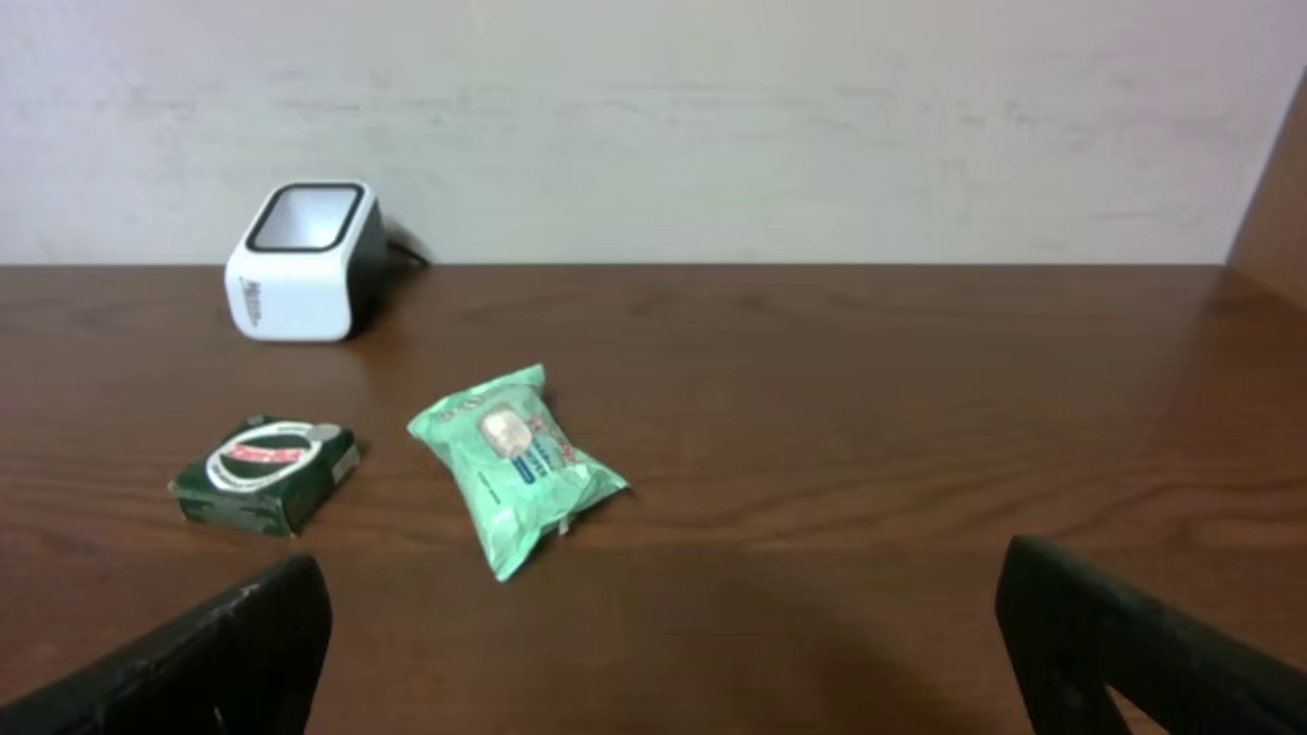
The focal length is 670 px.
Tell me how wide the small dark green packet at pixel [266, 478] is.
Around 0.070 m.

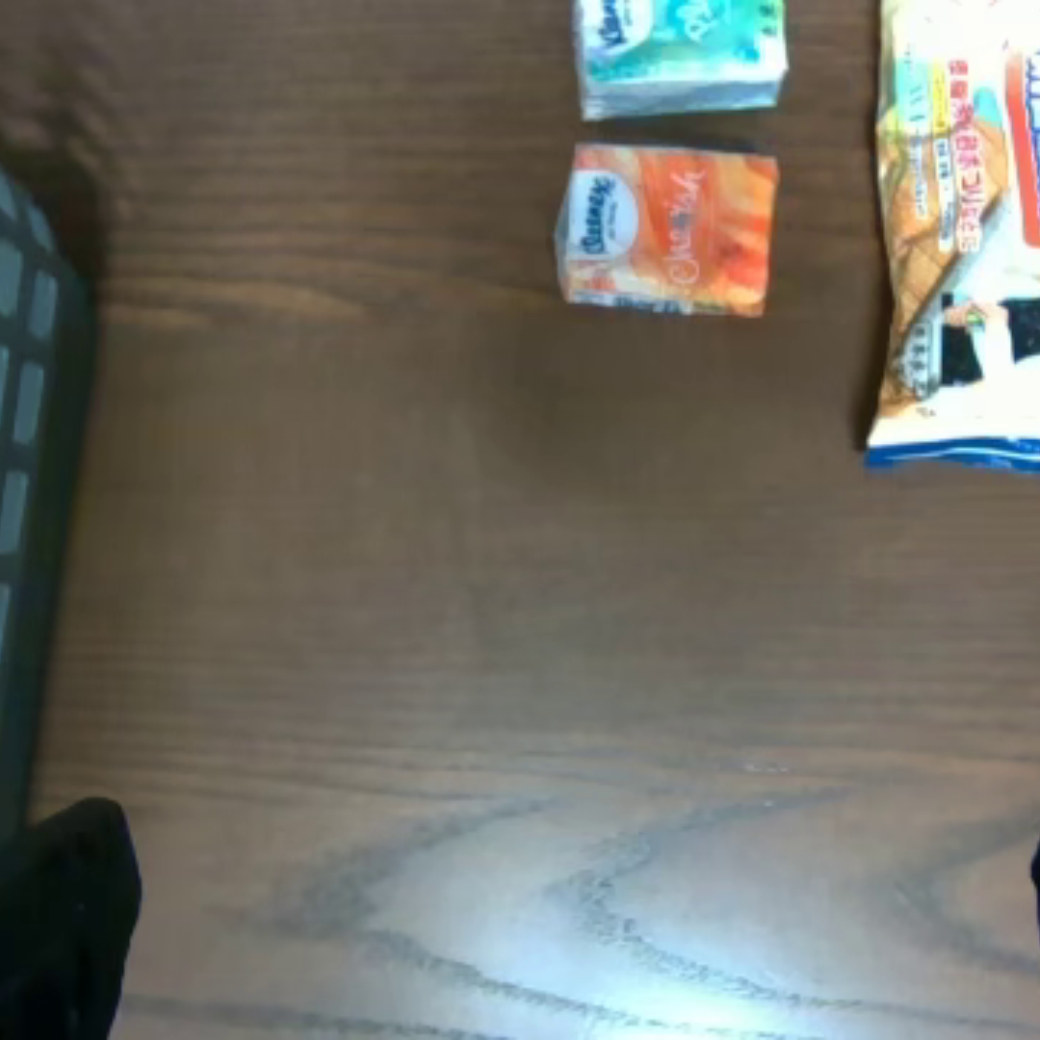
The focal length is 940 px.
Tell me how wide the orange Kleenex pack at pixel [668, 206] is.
Around 0.073 m.

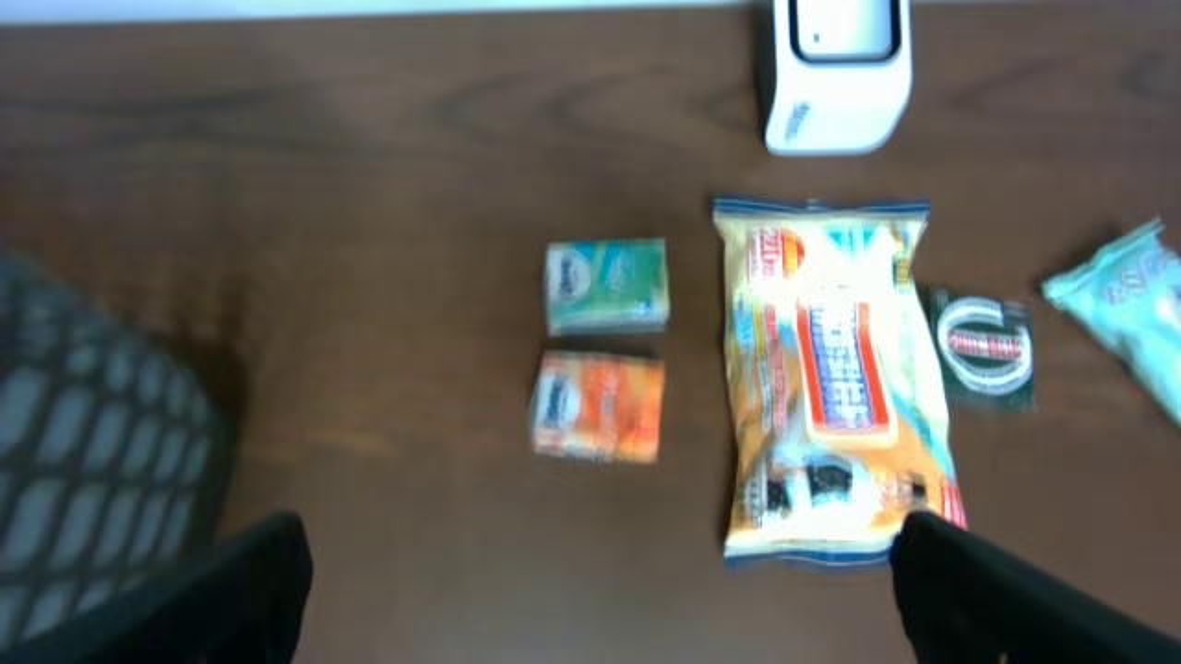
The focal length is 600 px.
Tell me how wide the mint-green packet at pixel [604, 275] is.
Around 0.073 m.

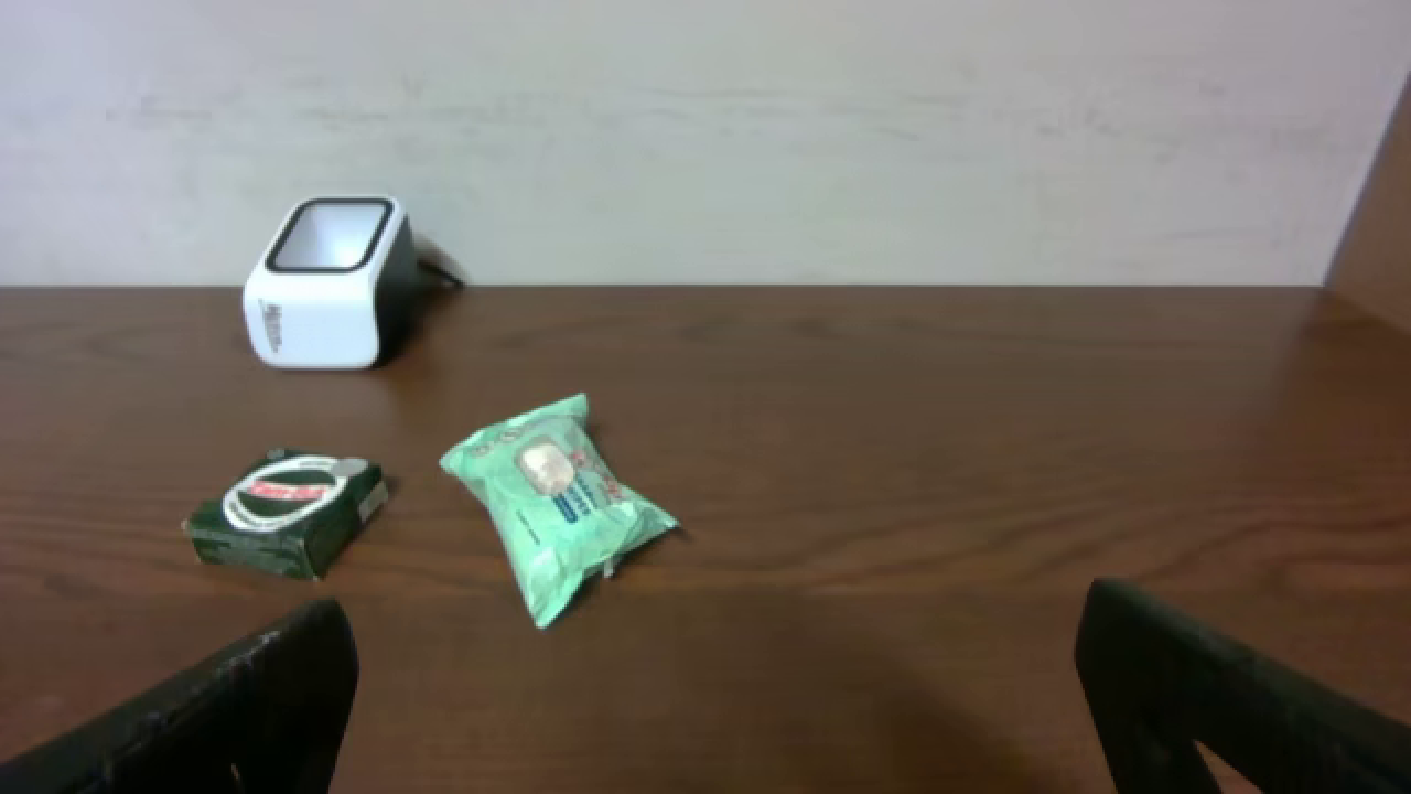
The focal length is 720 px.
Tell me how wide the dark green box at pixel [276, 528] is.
Around 0.070 m.

